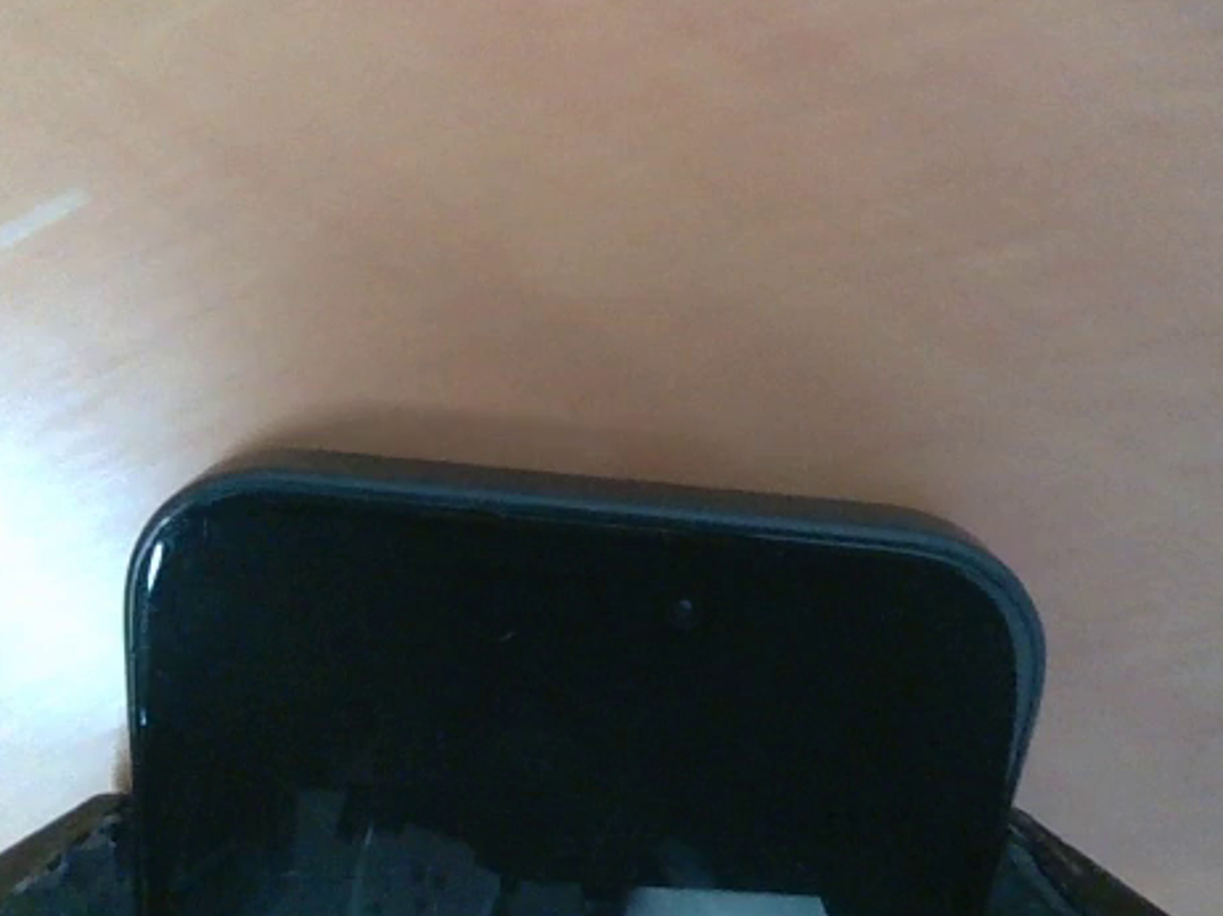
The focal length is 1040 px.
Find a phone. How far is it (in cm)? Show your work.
Pixel: (570, 800)
Opposite edges: (136, 791), (1012, 791)
Size in the image = 1012 − 136 = 876 px
Physical size ≈ 6.9 cm
Depth = focal length × physical size / size in the image = 1040 × 6.9 / 876 = 8.2 cm
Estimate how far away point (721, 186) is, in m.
0.077
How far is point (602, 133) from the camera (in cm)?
7.6
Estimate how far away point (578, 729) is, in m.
0.080
